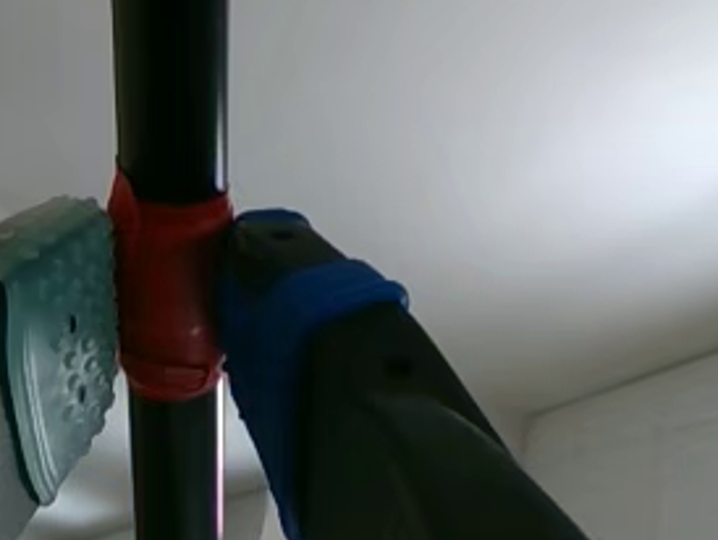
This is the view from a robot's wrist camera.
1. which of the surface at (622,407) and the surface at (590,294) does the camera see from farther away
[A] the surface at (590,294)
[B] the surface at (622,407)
B
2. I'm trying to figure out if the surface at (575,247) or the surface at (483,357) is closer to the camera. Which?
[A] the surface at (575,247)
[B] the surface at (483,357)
A
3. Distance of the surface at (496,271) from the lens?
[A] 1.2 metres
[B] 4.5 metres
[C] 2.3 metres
C
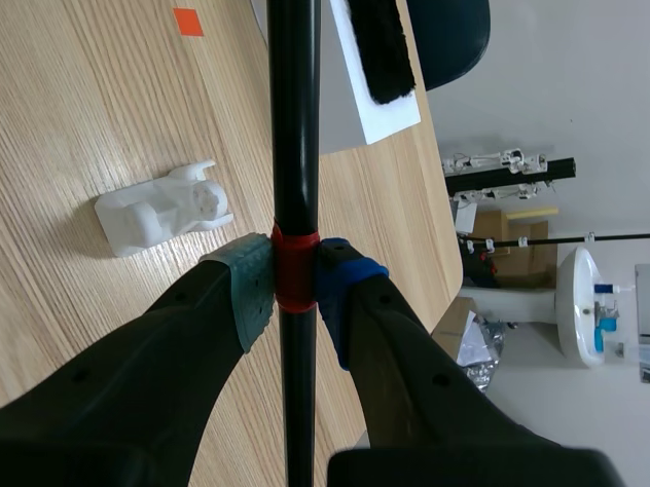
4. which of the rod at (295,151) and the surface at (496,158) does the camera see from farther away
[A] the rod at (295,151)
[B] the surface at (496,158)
B
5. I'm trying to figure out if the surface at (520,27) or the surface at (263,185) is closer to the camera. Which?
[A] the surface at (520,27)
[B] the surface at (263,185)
B
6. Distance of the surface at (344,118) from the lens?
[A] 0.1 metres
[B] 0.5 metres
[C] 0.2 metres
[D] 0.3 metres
D
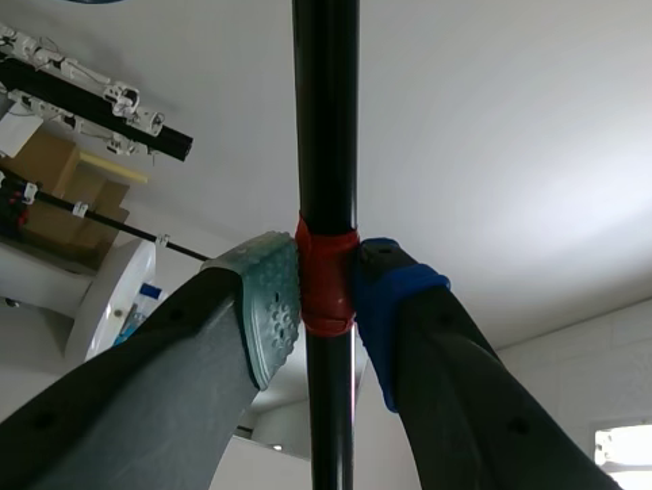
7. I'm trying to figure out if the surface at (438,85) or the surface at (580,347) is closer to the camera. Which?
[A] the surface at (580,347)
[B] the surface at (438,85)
B
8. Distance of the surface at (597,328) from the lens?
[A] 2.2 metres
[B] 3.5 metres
A
